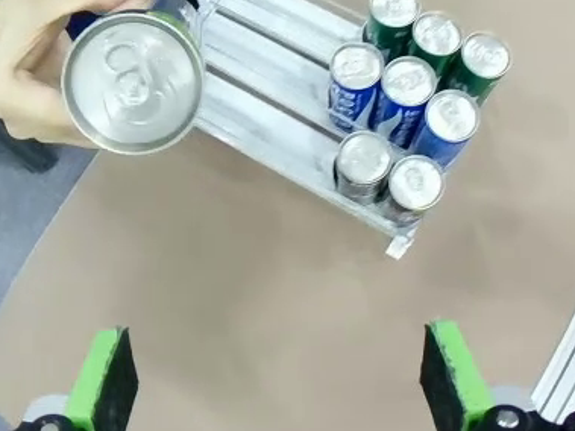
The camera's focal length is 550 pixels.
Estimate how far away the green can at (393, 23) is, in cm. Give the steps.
Actual size ≈ 4.4 cm
Edge pixels: (369, 16), (411, 29)
Size in pixels = √((411 − 369)² + (29 − 16)²) = 44 px
Depth = focal length × actual size / size in pixels = 550 × 4.4 / 44 = 55.0 cm
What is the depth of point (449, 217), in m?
0.610
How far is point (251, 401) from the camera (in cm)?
57.2
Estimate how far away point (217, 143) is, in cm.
65.5
